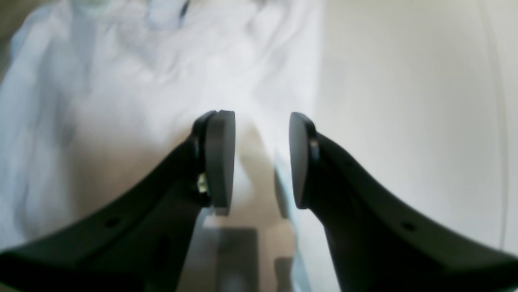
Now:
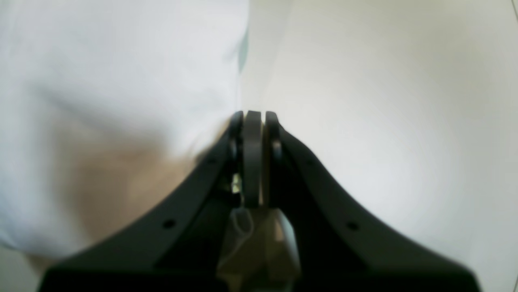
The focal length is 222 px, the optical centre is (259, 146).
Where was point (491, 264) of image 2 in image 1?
out of view
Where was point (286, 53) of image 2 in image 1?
hidden
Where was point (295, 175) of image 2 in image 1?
on the gripper
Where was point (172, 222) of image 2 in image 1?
on the gripper
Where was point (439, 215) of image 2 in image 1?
out of view
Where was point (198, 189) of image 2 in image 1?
on the gripper
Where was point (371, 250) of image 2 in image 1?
on the gripper
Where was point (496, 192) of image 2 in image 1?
out of view
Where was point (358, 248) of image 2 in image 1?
on the gripper
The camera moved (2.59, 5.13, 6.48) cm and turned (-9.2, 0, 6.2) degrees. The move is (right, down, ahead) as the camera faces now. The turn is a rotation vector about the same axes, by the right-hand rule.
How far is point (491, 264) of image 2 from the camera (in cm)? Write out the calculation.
Same point in image 1: out of view, so can't triangulate
Depth ≈ 11.1 cm
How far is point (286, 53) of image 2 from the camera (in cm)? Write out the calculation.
Same point in image 1: hidden, so can't triangulate
Depth ≈ 12.6 cm
